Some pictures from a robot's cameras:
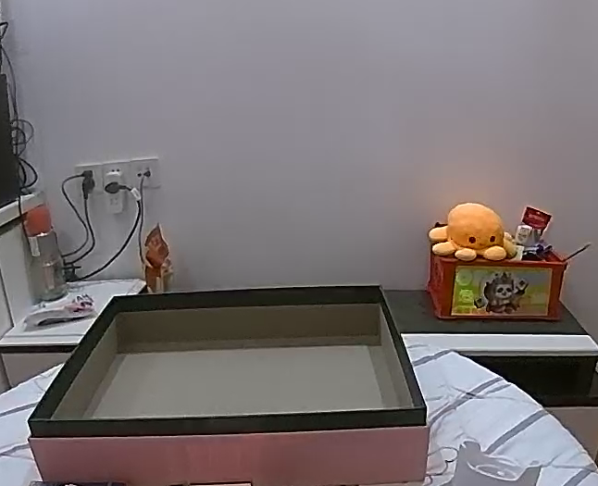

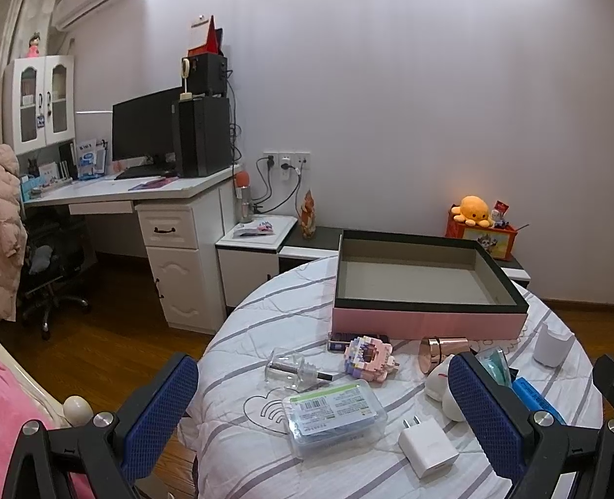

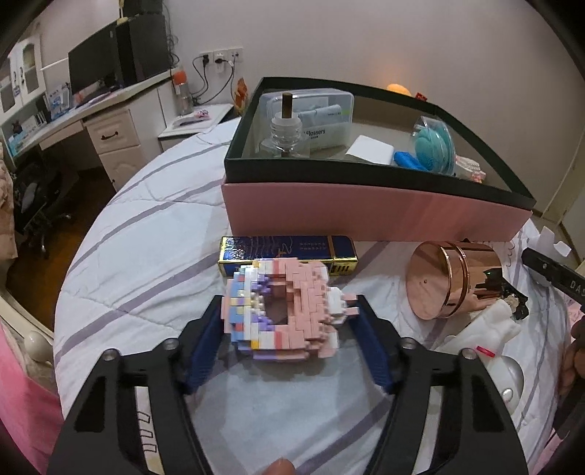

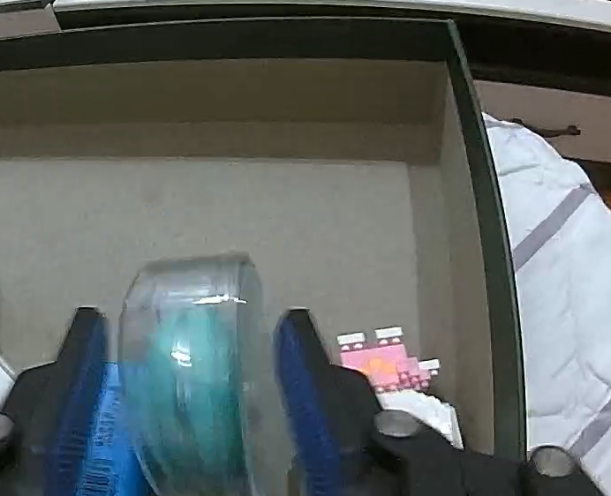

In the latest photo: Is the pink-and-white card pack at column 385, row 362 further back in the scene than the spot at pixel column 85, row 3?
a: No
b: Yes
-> a
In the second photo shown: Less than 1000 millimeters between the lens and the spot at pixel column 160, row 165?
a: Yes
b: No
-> b
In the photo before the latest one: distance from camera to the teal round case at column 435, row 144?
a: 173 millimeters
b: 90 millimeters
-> a
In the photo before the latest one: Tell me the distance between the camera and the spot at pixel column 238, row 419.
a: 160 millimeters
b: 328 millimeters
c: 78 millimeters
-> c
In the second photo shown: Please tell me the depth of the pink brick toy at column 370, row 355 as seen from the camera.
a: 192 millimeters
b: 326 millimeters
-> b
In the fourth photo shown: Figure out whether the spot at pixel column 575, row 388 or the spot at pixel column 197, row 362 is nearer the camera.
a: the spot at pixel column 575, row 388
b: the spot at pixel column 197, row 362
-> b
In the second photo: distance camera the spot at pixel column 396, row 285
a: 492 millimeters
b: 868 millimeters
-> a
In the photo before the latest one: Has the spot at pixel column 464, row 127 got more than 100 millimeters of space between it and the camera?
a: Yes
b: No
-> a
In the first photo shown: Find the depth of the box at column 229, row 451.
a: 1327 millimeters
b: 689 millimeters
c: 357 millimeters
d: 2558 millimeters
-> c
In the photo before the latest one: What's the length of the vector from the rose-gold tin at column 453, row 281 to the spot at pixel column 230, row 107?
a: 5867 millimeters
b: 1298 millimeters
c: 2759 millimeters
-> b
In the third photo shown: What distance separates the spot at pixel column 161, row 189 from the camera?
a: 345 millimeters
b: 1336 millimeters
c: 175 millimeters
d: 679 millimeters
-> c
